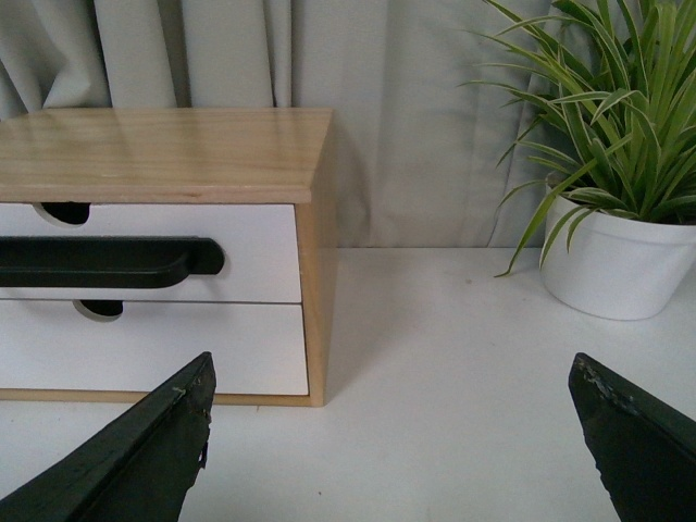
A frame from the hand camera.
**Question:** Guess how far the spot at (619, 204) is from the lens.
**Answer:** 0.444 m

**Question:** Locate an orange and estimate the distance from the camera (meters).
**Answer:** I can't spot any orange.

**Question:** I want to know how far the drawer near (256, 233) is from the spot at (88, 297).
**Answer:** 0.141 m

